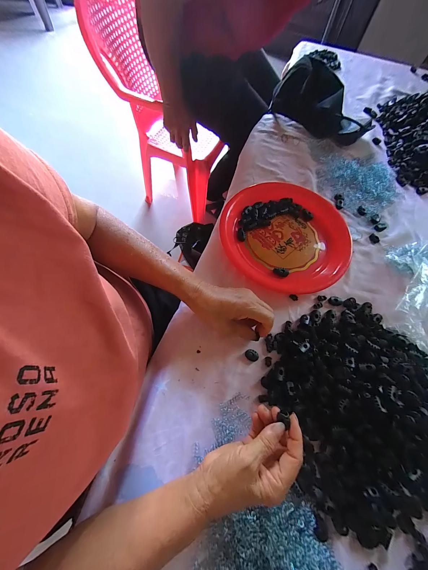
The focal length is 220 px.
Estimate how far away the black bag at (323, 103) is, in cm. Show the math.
Edges: (294, 64), (353, 144)
Actual size: about 25.8 cm
Size in pixels = sqrt((353 - 294)^2 + (144 - 64)^2) = 99 px
Distance = focal length * actual size / size in pixels = 220 * 25.8 / 99 = 57.3 cm
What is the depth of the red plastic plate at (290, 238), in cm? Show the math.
Edges: (220, 238), (351, 238)
Actual size: about 27.0 cm
Size in pixels = 351 - 220 = 131 px
Distance = focal length * actual size / size in pixels = 220 * 27.0 / 131 = 45.3 cm
